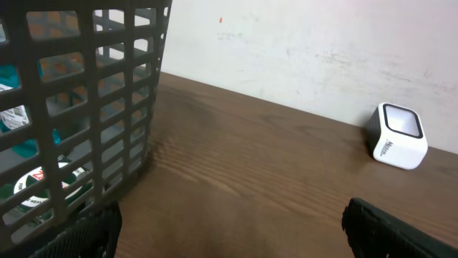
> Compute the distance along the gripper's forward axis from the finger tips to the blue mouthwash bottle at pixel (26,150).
6.3 inches
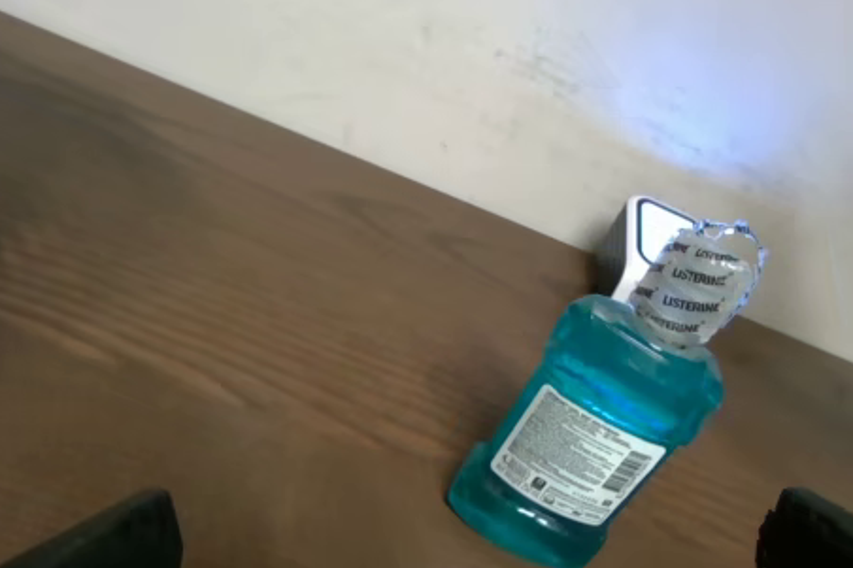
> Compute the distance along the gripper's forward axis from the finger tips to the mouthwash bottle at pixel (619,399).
5.2 inches
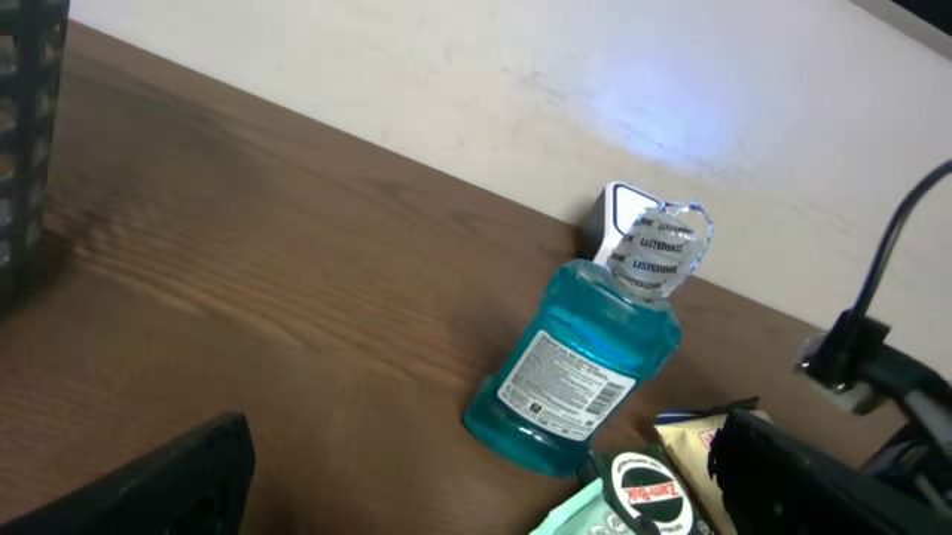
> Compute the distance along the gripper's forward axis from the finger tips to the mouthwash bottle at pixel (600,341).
5.2 inches
